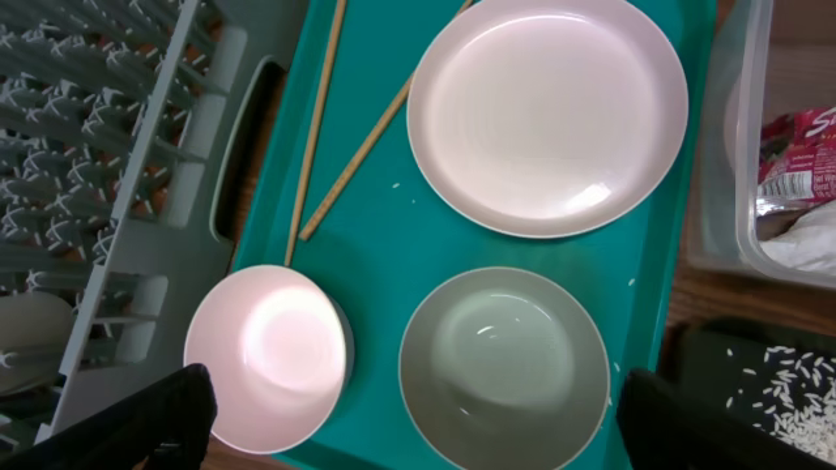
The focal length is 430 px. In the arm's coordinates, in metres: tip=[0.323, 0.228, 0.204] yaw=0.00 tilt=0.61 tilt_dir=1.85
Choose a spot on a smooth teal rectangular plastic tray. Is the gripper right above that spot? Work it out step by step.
Smooth teal rectangular plastic tray: at (393, 243)
Spot straight below the gripper: (472, 329)
Offset right in the picture ≈ -0.058 m
Offset up in the picture ≈ 0.062 m
Picture right, in the arm's axes = (cos(yaw), sin(yaw)) = (cos(0.00), sin(0.00)) = (1.000, 0.000)
Picture up, in the arm's axes = (-sin(yaw), cos(yaw)) = (0.000, 1.000)
Move = offset right × picture right + offset up × picture up = -0.058 × (1.000, 0.000) + 0.062 × (0.000, 1.000) = (-0.058, 0.062) m
New position = tip + move = (0.323, 0.228) + (-0.058, 0.062) = (0.265, 0.290) m
Length of the move = √((-0.058)² + 0.062²) = 0.085 m
Lined up (within 0.02 m)? 0.085 ≥ 0.02, so no
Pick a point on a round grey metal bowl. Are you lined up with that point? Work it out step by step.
Round grey metal bowl: at (506, 366)
Spot straight below the gripper: (472, 329)
Offset right in the picture ≈ 0.022 m
Offset up in the picture ≈ -0.024 m
Picture right, in the arm's axes = (cos(yaw), sin(yaw)) = (cos(0.00), sin(0.00)) = (1.000, 0.000)
Picture up, in the arm's axes = (-sin(yaw), cos(yaw)) = (0.000, 1.000)
Move = offset right × picture right + offset up × picture up = 0.022 × (1.000, 0.000) + (-0.024) × (0.000, 1.000) = (0.022, -0.024) m
New position = tip + move = (0.323, 0.228) + (0.022, -0.024) = (0.345, 0.204) m
Length of the move = √(0.022² + (-0.024)²) = 0.033 m
Lined up (within 0.02 m)? 0.033 ≥ 0.02, so no
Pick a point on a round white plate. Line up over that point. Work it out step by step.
Round white plate: at (546, 111)
Spot straight below the gripper: (472, 329)
Offset right in the picture ≈ 0.055 m
Offset up in the picture ≈ 0.154 m
Picture right, in the arm's axes = (cos(yaw), sin(yaw)) = (cos(0.00), sin(0.00)) = (1.000, 0.000)
Picture up, in the arm's axes = (-sin(yaw), cos(yaw)) = (0.000, 1.000)
Move = offset right × picture right + offset up × picture up = 0.055 × (1.000, 0.000) + 0.154 × (0.000, 1.000) = (0.055, 0.154) m
New position = tip + move = (0.323, 0.228) + (0.055, 0.154) = (0.378, 0.382) m
Length of the move = √(0.055² + 0.154²) = 0.164 m
Lined up to begin with (within 0.02 m)? 0.164 ≥ 0.02, so no
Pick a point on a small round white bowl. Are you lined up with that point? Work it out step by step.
Small round white bowl: at (271, 344)
Spot straight below the gripper: (472, 329)
Offset right in the picture ≈ -0.149 m
Offset up in the picture ≈ -0.013 m
Picture right, in the arm's axes = (cos(yaw), sin(yaw)) = (cos(0.00), sin(0.00)) = (1.000, 0.000)
Picture up, in the arm's axes = (-sin(yaw), cos(yaw)) = (0.000, 1.000)
Move = offset right × picture right + offset up × picture up = -0.149 × (1.000, 0.000) + (-0.013) × (0.000, 1.000) = (-0.149, -0.013) m
New position = tip + move = (0.323, 0.228) + (-0.149, -0.013) = (0.174, 0.215) m
Length of the move = √((-0.149)² + (-0.013)²) = 0.150 m
Lined up (within 0.02 m)? 0.150 ≥ 0.02, so no
